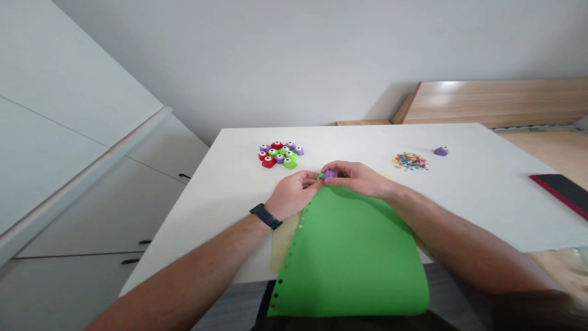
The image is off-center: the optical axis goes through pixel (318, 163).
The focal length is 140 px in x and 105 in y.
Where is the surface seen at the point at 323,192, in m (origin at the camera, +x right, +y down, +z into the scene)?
(0.011, 0.087, 0.320)

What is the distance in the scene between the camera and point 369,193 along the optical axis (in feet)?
0.81

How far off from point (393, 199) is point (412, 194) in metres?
0.03

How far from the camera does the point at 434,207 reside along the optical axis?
226mm

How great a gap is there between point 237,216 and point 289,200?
0.12 meters

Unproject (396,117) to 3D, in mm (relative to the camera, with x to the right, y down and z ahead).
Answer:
(540, -415, 988)

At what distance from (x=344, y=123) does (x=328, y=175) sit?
0.87 meters

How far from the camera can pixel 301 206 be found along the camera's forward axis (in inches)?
9.78

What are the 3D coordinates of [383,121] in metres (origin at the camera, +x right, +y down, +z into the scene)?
(0.498, -0.424, 1.095)

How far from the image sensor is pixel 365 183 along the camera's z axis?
0.804 ft

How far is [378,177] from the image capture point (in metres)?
0.26

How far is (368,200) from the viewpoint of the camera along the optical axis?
0.31m

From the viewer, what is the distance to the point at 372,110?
3.219ft

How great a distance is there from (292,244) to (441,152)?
504mm

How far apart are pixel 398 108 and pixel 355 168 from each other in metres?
0.96

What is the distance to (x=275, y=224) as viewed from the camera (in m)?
0.23

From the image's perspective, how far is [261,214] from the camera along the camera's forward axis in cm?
22.4

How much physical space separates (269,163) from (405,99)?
3.291 feet
